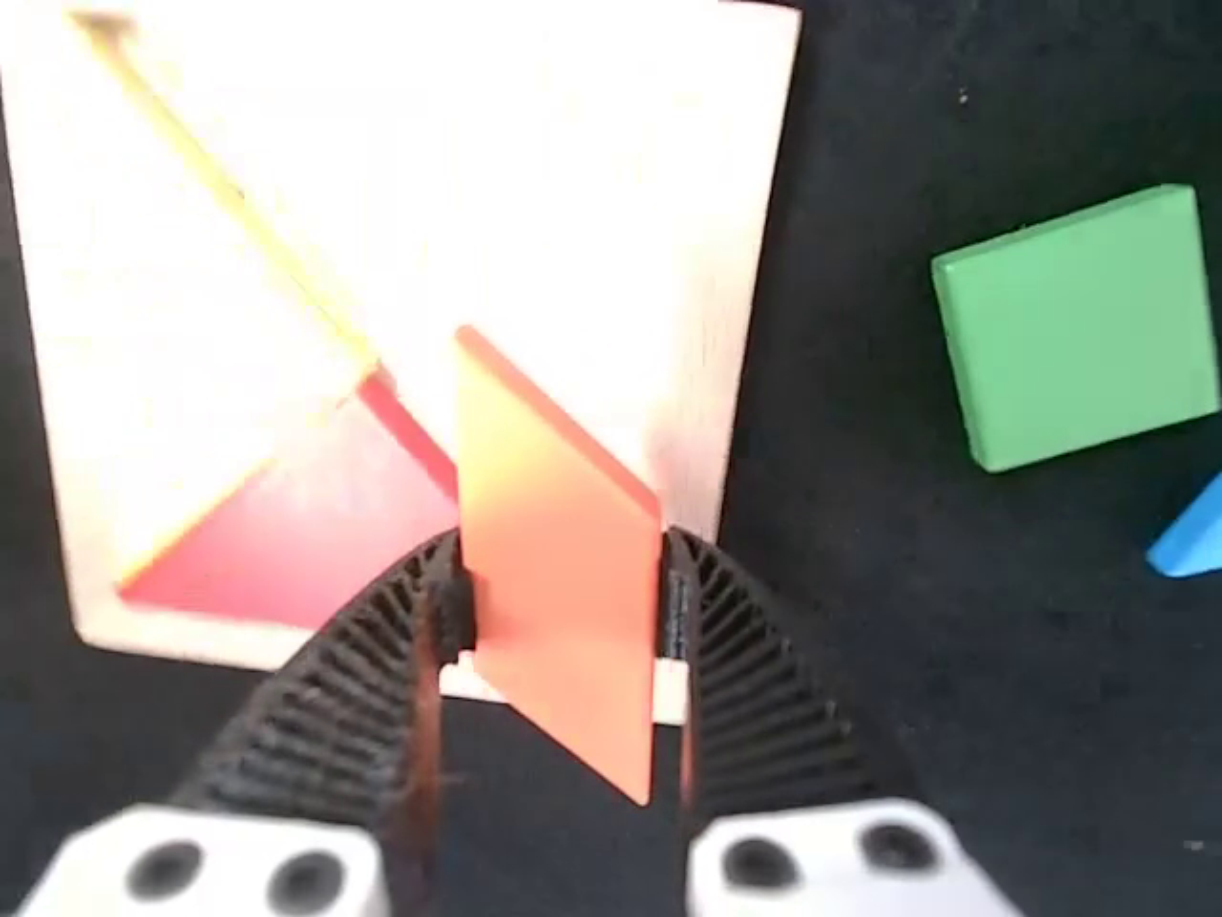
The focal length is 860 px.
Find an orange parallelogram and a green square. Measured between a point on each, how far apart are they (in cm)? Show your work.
Orange parallelogram: at (554, 490), depth ≈ 12.1 cm
Green square: at (1077, 325), depth ≈ 13.4 cm
Gap in the image plane ≈ 8.3 cm
Depth gap = 13.4 - 12.1 = 1.3 cm
Straight-line distance = √(gap in the image plane² + depth gap²) = √(8.3² + 1.3²) = 8.4 cm
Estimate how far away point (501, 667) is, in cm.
13.6
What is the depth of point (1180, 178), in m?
0.133
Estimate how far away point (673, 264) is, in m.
0.141
